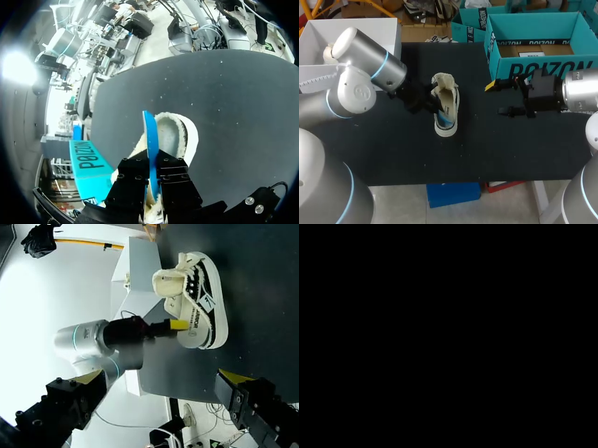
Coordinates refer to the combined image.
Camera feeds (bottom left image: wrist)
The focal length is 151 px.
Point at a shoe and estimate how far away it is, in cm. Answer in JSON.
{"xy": [197, 303], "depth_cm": 29.7}
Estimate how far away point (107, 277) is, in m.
1.79
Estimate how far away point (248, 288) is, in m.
0.27
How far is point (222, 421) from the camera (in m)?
1.10
